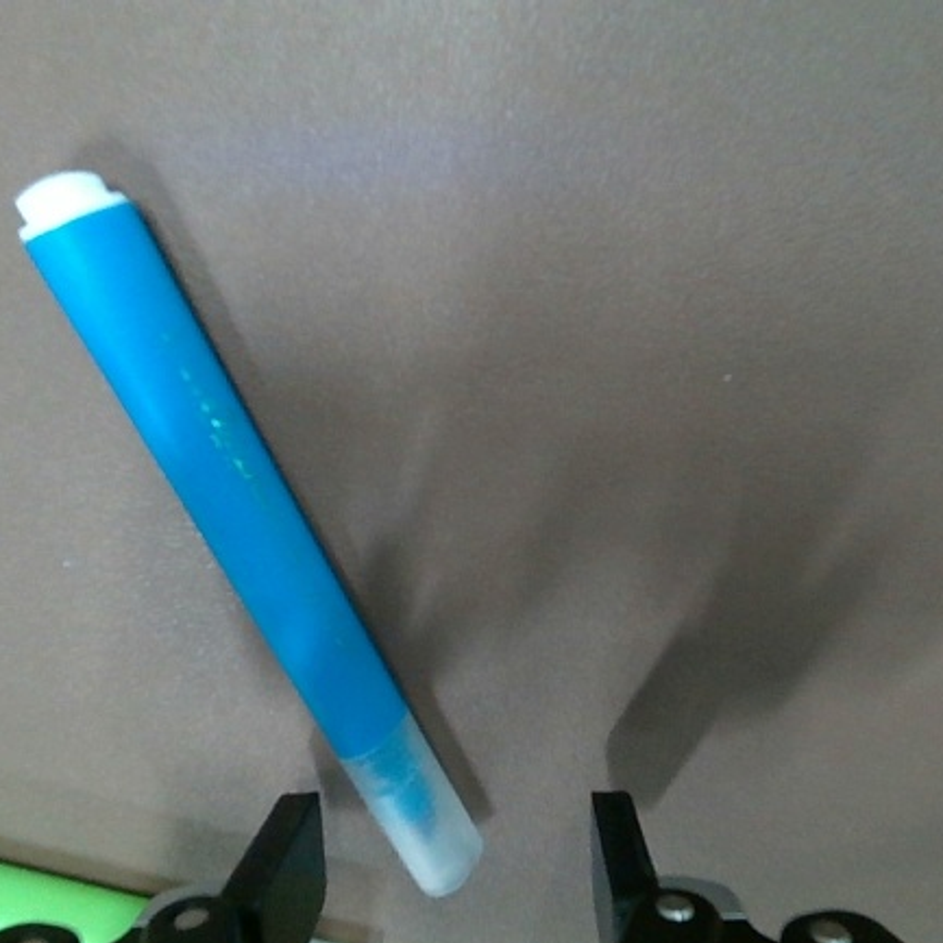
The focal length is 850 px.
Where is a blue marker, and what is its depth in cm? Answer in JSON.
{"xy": [86, 238], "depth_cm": 10.8}
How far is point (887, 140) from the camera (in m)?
0.113
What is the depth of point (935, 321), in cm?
12.3
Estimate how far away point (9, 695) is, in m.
0.152
